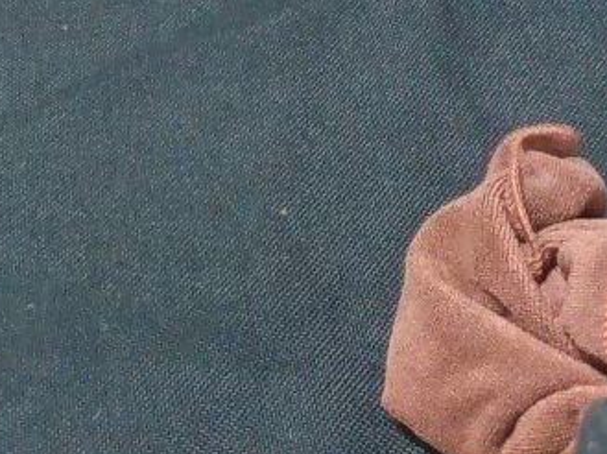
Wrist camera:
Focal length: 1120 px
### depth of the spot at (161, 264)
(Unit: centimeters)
roughly 39.8 cm

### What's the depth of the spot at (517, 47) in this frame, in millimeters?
roughly 445 mm

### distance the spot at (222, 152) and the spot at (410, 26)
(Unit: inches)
roughly 3.7 in

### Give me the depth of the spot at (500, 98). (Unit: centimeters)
roughly 43.2 cm

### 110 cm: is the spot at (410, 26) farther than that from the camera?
no

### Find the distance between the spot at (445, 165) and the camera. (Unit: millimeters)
roughly 416 mm

